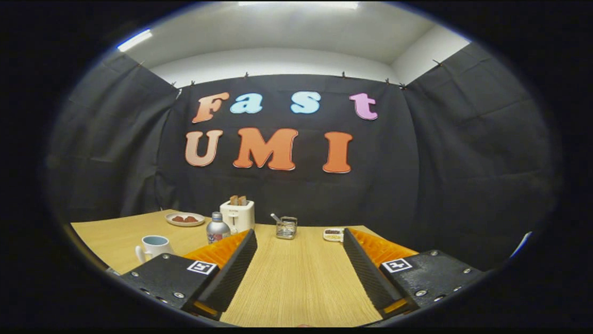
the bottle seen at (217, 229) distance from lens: 377 millimetres
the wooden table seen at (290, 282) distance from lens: 338 millimetres
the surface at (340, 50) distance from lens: 1719 millimetres
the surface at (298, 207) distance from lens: 937 millimetres
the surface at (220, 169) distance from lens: 984 millimetres
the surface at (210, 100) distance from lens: 1062 millimetres
